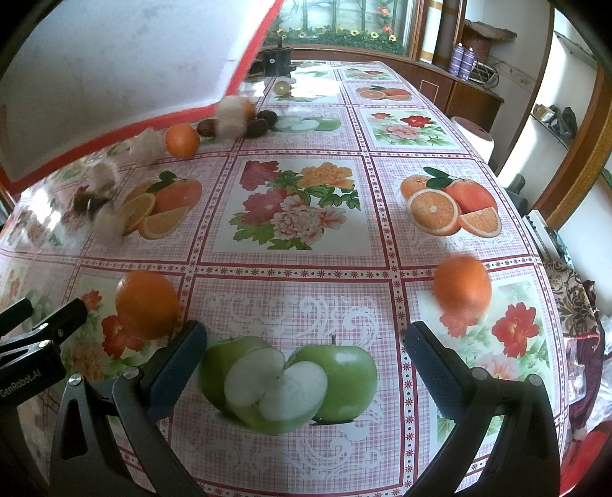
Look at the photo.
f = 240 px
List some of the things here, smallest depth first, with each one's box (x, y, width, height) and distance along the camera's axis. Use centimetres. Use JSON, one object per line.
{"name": "orange fruit", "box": [115, 270, 64, 70], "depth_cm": 9.4}
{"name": "pale green round fruit", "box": [287, 345, 91, 79], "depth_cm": 9.9}
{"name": "orange fruit", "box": [433, 255, 59, 64], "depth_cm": 10.0}
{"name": "pale green round fruit", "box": [199, 336, 72, 75], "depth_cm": 10.0}
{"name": "orange fruit", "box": [459, 207, 42, 31], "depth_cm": 13.7}
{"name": "orange fruit", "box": [406, 188, 56, 48], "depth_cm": 14.7}
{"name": "orange fruit", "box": [138, 206, 51, 34], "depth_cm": 14.8}
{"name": "orange fruit", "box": [443, 179, 55, 35], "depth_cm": 15.2}
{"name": "orange fruit", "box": [123, 193, 32, 43], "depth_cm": 16.0}
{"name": "orange fruit", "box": [400, 175, 31, 25], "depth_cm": 16.3}
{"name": "orange fruit", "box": [151, 179, 51, 35], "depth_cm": 16.7}
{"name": "orange fruit", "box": [122, 180, 35, 26], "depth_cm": 17.3}
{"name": "orange fruit", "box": [165, 123, 35, 36], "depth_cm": 17.6}
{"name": "dark brown round fruit", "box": [245, 118, 23, 20], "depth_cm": 20.3}
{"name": "dark brown round fruit", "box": [197, 119, 20, 18], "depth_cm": 20.7}
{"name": "dark brown round fruit", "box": [257, 110, 21, 18], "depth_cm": 21.3}
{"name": "orange fruit", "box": [358, 90, 28, 10], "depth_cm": 27.8}

